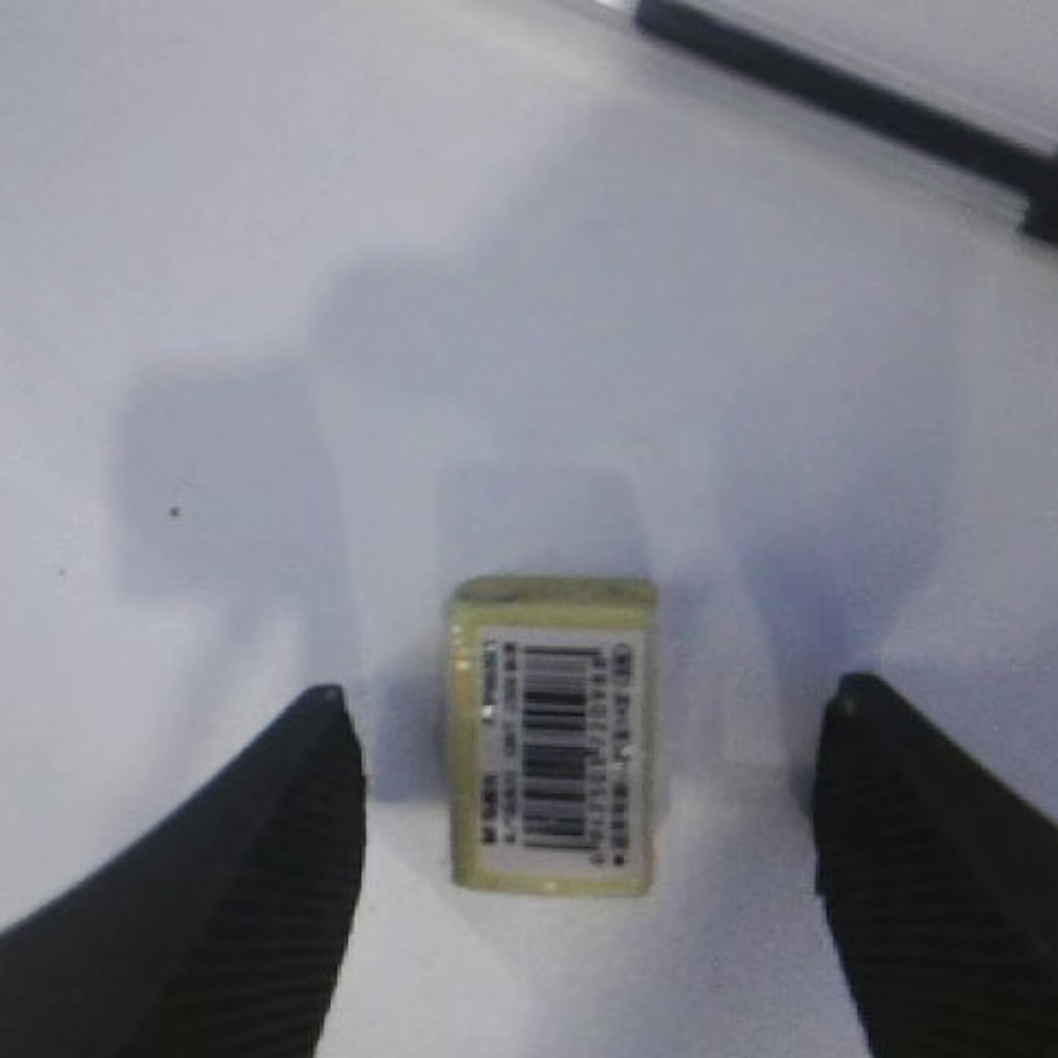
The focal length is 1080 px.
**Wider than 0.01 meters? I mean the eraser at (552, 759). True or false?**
true

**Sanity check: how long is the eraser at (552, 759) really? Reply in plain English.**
From one end to the other, the eraser at (552, 759) is roughly 3.4 centimeters.

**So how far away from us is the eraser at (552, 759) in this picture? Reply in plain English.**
From the lens, the eraser at (552, 759) is about 11.3 centimeters away.

